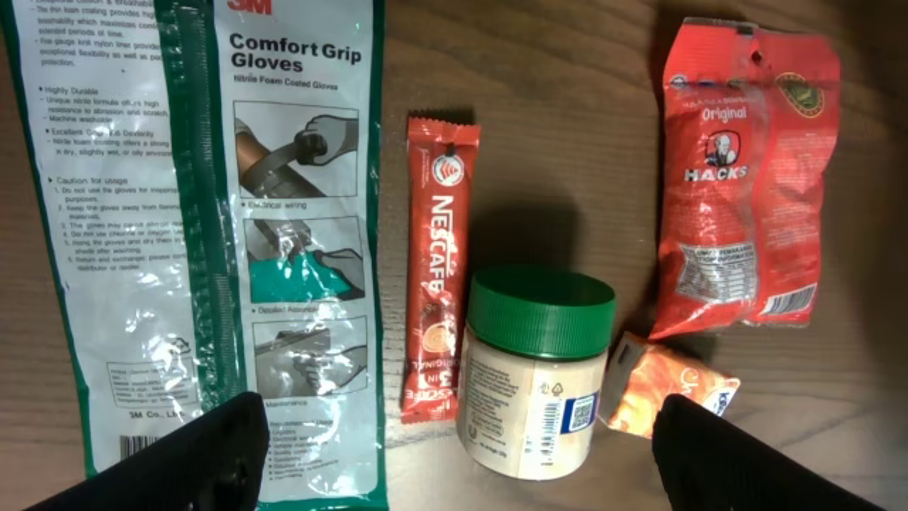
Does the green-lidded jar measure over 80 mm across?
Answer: no
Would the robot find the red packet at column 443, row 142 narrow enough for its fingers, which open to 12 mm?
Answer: no
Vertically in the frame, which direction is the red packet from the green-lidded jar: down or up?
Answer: up
